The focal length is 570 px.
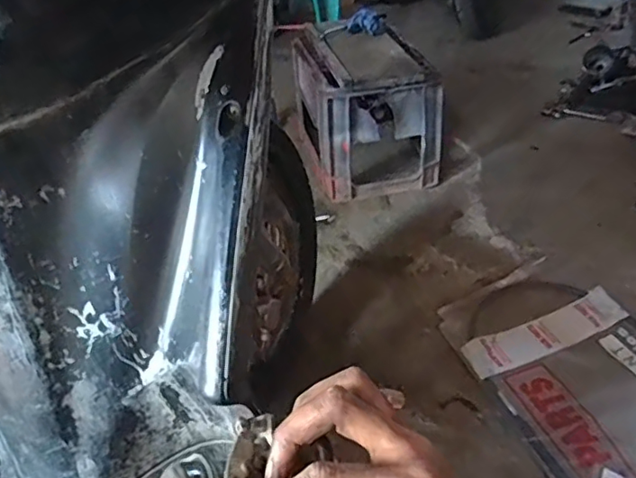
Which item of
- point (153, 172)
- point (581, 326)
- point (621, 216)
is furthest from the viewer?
point (621, 216)

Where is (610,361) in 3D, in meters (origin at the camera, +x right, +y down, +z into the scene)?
(0.458, 0.191, 0.895)

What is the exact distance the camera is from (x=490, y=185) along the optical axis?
135.8 centimetres

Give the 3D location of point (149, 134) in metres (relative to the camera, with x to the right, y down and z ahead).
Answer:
(-0.127, -0.078, 0.422)

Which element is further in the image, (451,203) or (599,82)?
(599,82)

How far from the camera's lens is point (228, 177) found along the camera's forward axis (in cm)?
40.5

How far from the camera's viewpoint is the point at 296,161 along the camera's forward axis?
914mm

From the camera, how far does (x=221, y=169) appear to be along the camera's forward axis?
0.409 m

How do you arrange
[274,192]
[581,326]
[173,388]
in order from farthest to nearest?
1. [581,326]
2. [274,192]
3. [173,388]

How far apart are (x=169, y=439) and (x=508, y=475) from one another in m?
0.512

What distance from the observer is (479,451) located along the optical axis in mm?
821

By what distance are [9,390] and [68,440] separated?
0.216 ft

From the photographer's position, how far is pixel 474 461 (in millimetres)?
817

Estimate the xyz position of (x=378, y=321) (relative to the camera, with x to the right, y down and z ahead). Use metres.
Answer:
(0.111, 0.151, 1.039)

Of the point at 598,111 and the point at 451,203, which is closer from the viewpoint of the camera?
the point at 451,203

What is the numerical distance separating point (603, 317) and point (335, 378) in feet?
2.623

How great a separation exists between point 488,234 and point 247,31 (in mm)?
832

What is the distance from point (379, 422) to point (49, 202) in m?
0.288

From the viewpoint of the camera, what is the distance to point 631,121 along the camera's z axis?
1.534 m

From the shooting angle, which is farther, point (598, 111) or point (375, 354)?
point (598, 111)

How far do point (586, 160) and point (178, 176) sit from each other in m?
1.234

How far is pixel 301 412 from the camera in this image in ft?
0.980

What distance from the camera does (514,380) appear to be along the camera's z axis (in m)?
0.887
